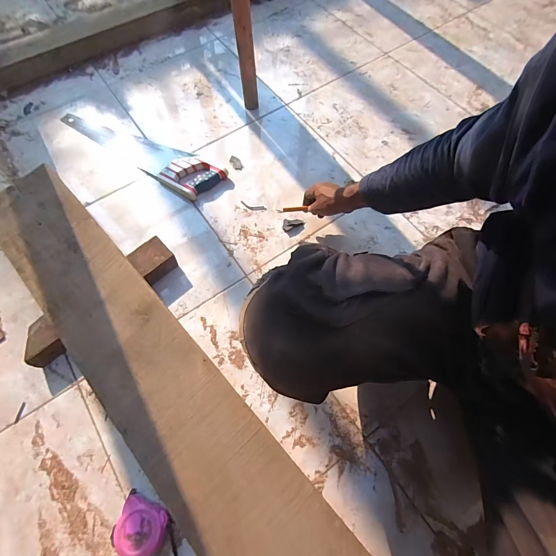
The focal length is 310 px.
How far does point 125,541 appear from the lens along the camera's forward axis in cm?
48.7

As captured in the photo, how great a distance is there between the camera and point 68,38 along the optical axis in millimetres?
974

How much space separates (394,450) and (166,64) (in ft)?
4.107

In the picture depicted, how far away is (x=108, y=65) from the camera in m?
1.013

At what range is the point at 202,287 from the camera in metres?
0.697

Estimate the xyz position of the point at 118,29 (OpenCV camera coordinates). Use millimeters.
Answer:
(-513, -800, 1004)

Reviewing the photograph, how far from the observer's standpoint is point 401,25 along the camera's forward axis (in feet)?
3.531

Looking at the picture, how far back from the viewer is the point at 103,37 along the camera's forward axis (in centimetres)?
100.4

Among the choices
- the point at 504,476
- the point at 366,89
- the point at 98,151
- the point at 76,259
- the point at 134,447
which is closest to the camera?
the point at 504,476

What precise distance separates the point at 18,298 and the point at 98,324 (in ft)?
0.843

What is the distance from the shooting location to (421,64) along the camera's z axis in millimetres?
990

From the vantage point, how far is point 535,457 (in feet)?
1.179

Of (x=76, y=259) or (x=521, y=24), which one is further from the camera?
(x=521, y=24)

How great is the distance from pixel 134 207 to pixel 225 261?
0.965ft

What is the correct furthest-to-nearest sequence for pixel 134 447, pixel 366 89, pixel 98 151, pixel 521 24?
pixel 521 24
pixel 366 89
pixel 98 151
pixel 134 447

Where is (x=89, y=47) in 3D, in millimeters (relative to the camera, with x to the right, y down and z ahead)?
(-602, -735, 998)

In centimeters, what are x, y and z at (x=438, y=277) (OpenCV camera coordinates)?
(17.9, 0.0, 34.9)

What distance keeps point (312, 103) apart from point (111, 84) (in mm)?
628

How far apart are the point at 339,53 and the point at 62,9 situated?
3.439 feet

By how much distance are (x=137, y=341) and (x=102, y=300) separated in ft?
0.383

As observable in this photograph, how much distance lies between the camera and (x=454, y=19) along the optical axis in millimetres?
1091

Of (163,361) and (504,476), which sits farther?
(163,361)

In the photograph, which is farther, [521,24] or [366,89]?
[521,24]
